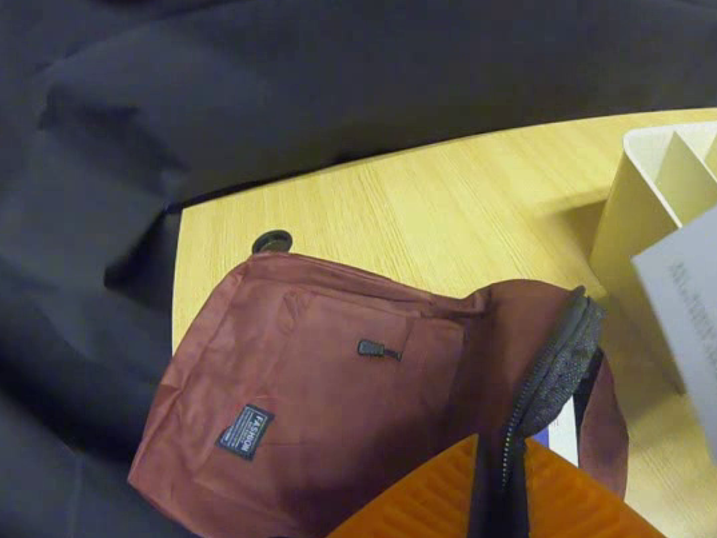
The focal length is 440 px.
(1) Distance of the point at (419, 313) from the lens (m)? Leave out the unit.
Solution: 0.372
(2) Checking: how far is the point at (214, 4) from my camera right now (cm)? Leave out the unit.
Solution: 35.6
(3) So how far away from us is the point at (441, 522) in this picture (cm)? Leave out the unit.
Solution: 8.6
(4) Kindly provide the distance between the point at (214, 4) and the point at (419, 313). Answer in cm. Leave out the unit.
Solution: 43.0
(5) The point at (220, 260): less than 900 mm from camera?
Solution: yes
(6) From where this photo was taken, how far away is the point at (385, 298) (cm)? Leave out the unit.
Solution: 38.1
